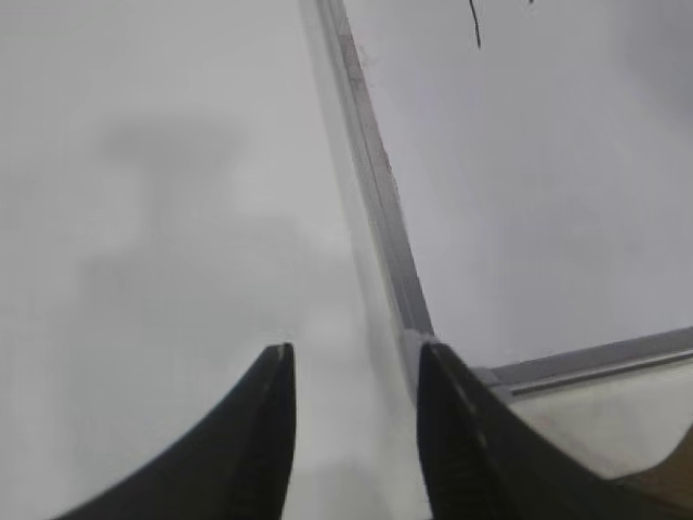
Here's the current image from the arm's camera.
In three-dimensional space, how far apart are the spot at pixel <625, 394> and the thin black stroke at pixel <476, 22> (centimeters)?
around 28.2 cm

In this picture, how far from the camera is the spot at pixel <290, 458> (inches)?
around 4.5 in

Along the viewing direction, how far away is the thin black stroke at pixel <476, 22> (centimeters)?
around 41.1 cm

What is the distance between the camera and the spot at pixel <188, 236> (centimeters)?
around 34.4 cm

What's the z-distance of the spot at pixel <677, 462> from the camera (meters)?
around 0.286 m

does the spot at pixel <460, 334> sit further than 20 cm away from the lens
yes

